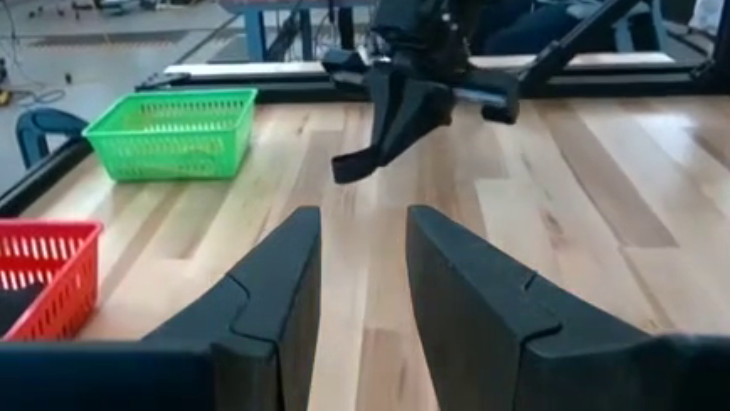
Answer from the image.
The alignment correction needed for the red basket at 26,253 in the gripper's frame is 21 centimetres left and 15 centimetres down.
For the fingertips to be even with the red basket at 26,253, the arm must advance 22 centimetres.
From the hand's current position, the green basket at 135,140 is to the left.
